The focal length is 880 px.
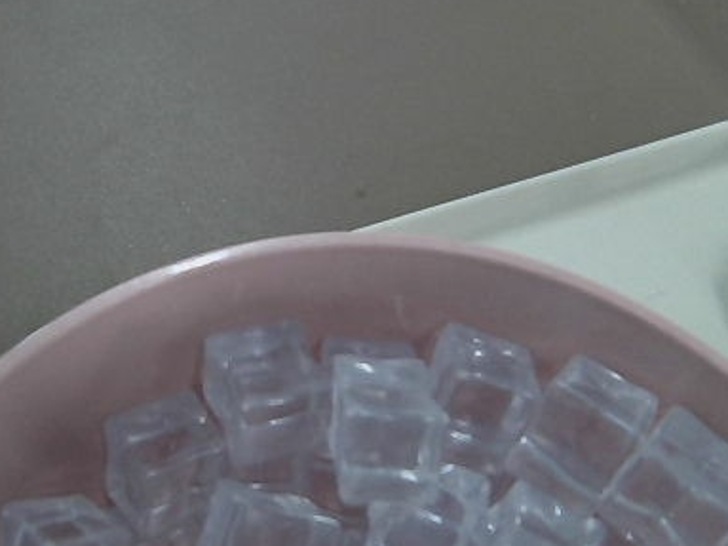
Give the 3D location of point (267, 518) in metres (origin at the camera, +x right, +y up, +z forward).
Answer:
(-0.020, -0.051, 0.181)

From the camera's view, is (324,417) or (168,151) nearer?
(324,417)

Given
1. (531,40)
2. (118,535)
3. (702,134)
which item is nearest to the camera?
(118,535)

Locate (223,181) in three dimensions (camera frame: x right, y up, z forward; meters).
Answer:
(-0.048, 0.031, 0.300)

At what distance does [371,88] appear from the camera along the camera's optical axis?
331 millimetres

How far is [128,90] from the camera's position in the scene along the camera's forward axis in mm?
312

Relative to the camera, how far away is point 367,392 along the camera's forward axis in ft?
0.588

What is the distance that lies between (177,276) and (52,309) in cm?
11.5

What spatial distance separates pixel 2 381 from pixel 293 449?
0.061 meters

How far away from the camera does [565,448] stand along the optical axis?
0.605 feet

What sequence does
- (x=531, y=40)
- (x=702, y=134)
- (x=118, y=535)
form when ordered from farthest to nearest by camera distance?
(x=531, y=40) > (x=702, y=134) > (x=118, y=535)

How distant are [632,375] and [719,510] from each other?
3.0 centimetres

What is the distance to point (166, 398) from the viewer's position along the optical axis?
186mm

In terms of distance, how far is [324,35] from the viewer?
34.0 cm

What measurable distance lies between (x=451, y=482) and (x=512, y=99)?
0.642ft

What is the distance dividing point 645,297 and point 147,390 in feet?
0.603

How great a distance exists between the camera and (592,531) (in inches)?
7.15

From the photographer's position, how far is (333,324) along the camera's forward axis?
0.191m

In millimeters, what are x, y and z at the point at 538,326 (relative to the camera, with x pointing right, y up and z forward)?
(37, -11, 189)

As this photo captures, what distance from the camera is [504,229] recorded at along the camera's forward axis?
306 millimetres

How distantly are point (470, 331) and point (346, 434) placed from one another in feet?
0.119

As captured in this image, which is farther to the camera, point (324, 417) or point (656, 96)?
point (656, 96)

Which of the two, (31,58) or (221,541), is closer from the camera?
(221,541)
